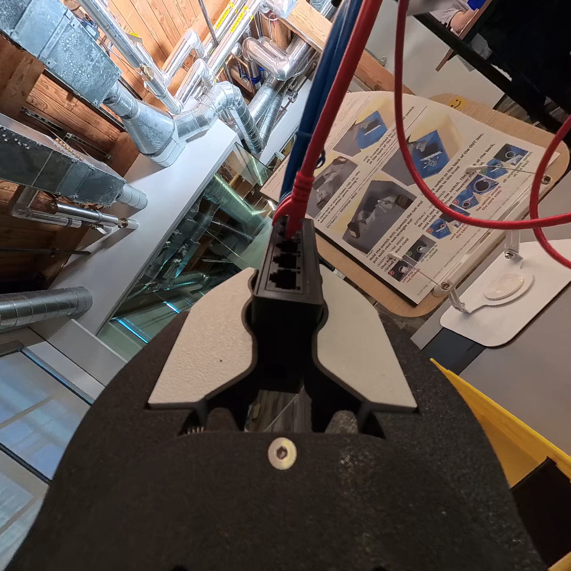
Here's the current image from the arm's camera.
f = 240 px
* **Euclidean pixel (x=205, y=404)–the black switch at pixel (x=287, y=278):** 0.052 metres
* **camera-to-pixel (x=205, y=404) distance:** 0.062 metres
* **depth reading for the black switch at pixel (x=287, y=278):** 0.095 metres
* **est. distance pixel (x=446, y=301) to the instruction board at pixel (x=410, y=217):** 0.282 metres
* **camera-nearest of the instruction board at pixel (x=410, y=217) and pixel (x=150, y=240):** the instruction board at pixel (x=410, y=217)
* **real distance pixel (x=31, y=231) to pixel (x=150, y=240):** 1.168 metres
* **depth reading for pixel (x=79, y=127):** 2.293 metres
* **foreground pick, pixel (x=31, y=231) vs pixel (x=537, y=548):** pixel (x=537, y=548)
